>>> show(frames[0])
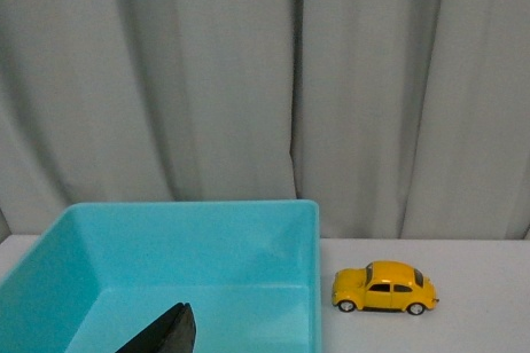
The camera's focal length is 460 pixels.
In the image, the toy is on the right.
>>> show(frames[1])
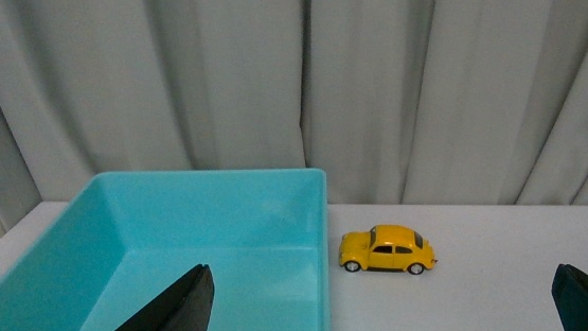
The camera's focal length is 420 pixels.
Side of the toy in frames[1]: right.
